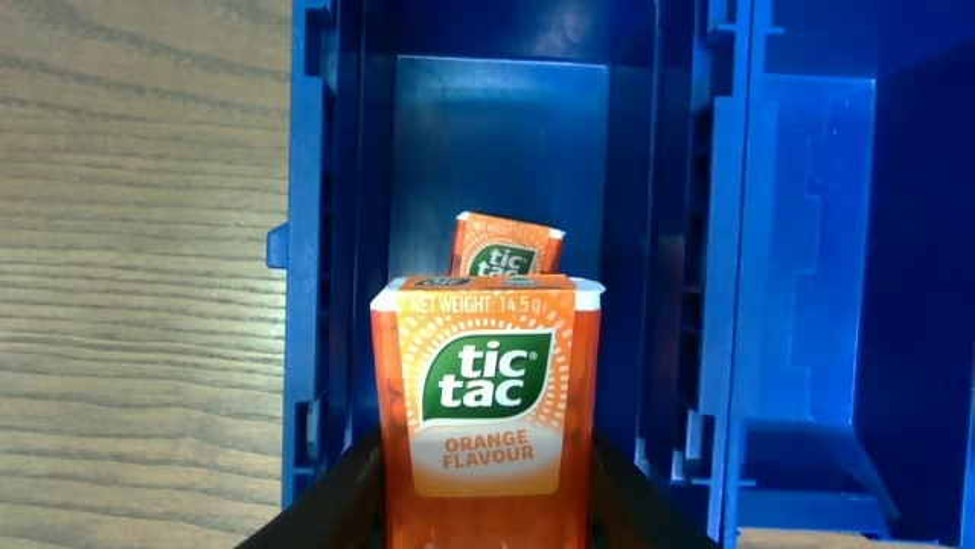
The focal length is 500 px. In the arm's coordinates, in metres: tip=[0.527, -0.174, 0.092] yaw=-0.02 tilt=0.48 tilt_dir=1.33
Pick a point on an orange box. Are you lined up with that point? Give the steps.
Orange box: at (488, 404)
Spot straight below the gripper: (478, 458)
Offset right in the picture ≈ 0.001 m
Offset up in the picture ≈ 0.015 m
Picture right, in the arm's axes = (cos(yaw), sin(yaw)) = (cos(-0.02), sin(-0.02)) = (1.000, -0.020)
Picture up, in the arm's axes = (-sin(yaw), cos(yaw)) = (0.020, 1.000)
Move = offset right · picture right + offset up · picture up = 0.001 · (1.000, -0.020) + 0.015 · (0.020, 1.000) = (0.001, 0.015) m
New position = tip + move = (0.527, -0.174) + (0.001, 0.015) = (0.528, -0.159) m
Distance to move = √(0.001² + 0.015²) = 0.015 m
Lined up (within 0.02 m)? 0.015 < 0.02, so yes
